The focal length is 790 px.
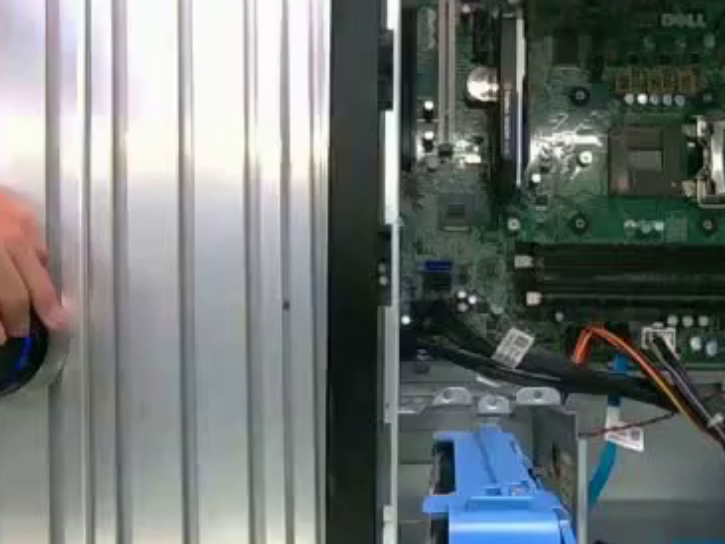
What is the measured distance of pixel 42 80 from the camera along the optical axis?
1.702 feet

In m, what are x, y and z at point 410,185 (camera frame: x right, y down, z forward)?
(0.029, -0.050, 0.474)

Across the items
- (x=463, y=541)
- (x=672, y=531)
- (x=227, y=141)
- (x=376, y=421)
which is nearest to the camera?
(x=463, y=541)

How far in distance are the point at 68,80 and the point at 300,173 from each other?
0.506ft

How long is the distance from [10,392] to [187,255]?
13.0cm

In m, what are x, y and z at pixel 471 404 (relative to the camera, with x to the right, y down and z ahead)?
(0.045, 0.054, 0.319)

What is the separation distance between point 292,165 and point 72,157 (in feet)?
0.444

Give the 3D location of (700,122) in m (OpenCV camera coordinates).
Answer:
(0.201, -0.090, 0.461)

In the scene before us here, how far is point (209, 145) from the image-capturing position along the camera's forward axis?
0.507m

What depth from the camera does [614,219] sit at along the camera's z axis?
46.3 cm

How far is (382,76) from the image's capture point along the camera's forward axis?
320 millimetres

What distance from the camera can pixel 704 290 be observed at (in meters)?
0.440

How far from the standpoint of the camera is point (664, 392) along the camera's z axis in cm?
39.6

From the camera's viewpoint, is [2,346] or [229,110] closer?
[2,346]

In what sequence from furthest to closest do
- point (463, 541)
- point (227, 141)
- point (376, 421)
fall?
1. point (227, 141)
2. point (376, 421)
3. point (463, 541)

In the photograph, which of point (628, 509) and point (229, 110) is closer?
point (628, 509)

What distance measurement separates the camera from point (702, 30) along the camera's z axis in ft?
1.543

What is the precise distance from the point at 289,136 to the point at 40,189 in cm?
15.6

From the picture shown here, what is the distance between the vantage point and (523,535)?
111mm

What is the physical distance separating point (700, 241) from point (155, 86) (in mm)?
345

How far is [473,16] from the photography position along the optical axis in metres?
0.479

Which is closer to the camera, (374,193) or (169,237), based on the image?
(374,193)

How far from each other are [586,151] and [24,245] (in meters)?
0.330
